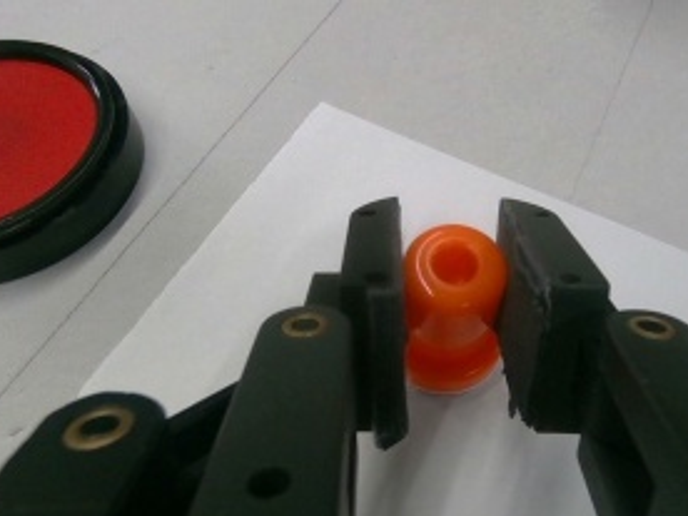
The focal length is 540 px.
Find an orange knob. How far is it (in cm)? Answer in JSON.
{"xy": [452, 260], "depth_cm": 10.0}
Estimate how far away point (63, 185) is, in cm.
12.0
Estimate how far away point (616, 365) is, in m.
0.070
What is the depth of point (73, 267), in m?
0.125
